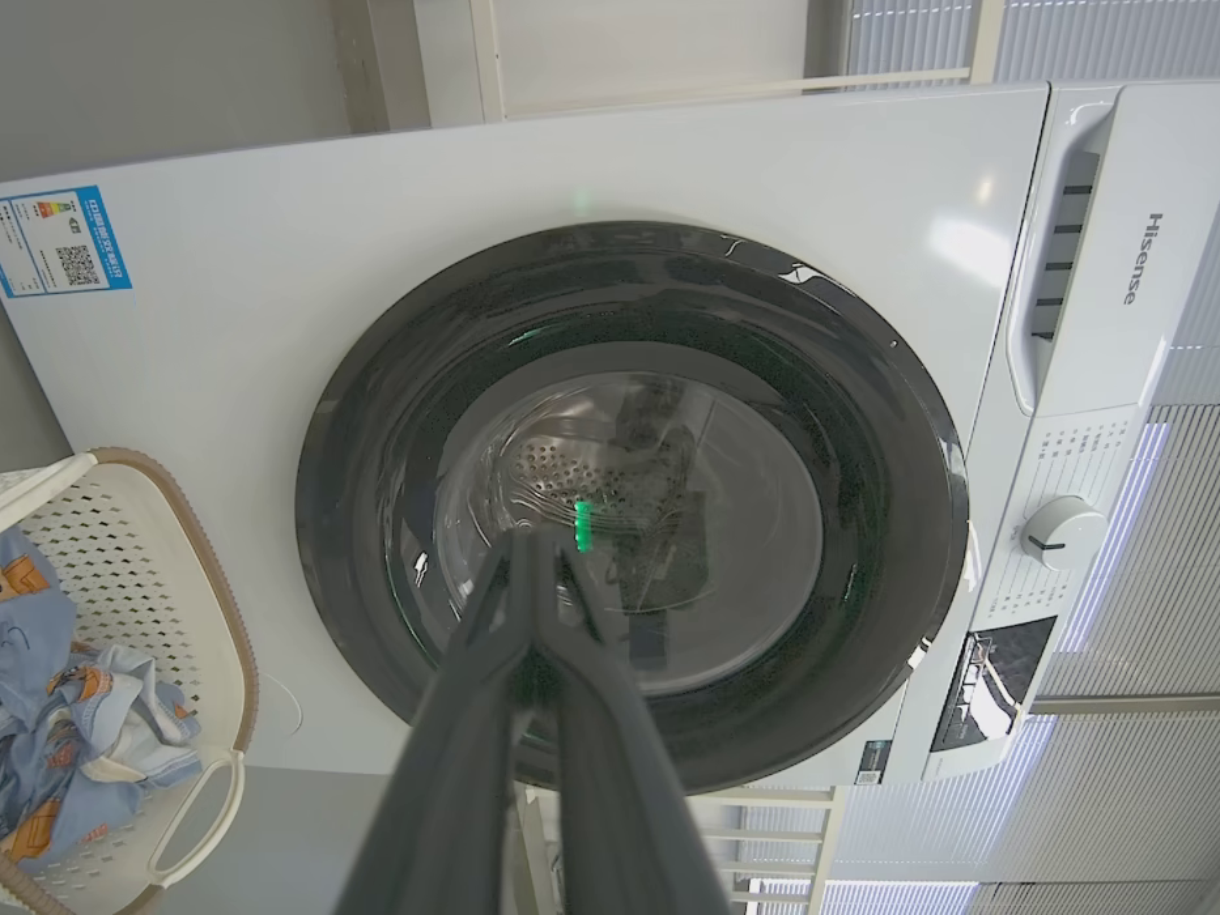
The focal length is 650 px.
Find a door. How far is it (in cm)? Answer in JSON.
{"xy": [369, 522], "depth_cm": 46.0}
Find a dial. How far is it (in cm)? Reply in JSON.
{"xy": [1063, 532], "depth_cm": 44.0}
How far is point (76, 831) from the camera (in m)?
0.41
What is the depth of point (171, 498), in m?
0.46
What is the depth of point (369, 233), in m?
0.39
